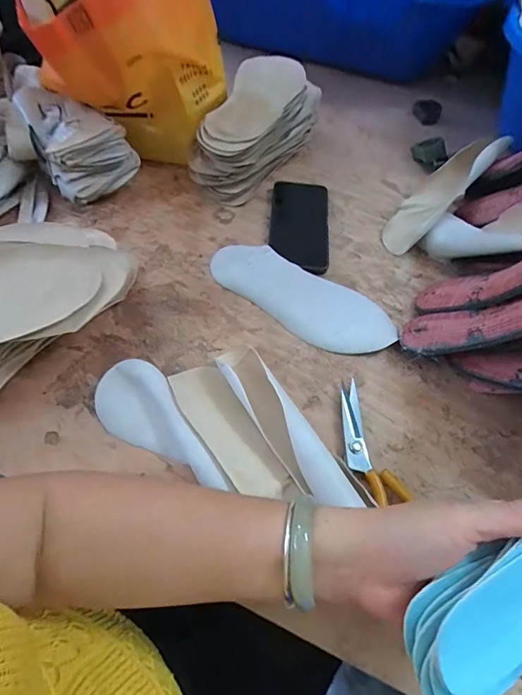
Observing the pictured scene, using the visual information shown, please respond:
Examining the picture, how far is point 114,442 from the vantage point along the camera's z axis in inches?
14.43

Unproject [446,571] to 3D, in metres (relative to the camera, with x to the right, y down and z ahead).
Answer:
(0.109, 0.131, 0.232)

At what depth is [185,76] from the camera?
514 millimetres

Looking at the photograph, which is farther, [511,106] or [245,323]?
[511,106]

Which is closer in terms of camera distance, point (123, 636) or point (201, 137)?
point (123, 636)

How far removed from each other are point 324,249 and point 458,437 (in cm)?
27.2

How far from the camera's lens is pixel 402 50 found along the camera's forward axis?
2.386 ft

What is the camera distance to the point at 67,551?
254 millimetres

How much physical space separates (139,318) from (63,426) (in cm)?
13.8

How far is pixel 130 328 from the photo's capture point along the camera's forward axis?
0.438m

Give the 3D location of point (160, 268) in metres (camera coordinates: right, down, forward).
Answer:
(-0.124, -0.097, 0.490)

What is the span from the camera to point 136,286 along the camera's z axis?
1.537 ft

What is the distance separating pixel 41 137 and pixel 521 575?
0.646 m

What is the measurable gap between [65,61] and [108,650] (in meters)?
0.555

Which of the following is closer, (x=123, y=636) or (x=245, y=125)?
(x=123, y=636)

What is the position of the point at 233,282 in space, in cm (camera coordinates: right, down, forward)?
(-3.3, -7.9, 47.9)

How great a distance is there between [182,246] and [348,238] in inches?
8.81

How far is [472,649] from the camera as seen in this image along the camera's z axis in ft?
0.672

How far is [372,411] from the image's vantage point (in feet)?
1.335

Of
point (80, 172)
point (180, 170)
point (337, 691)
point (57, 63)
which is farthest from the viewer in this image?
point (337, 691)

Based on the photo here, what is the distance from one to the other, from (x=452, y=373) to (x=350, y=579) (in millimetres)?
272

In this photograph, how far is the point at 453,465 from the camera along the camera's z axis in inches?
15.05

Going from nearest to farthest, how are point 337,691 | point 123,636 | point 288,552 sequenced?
1. point 288,552
2. point 123,636
3. point 337,691
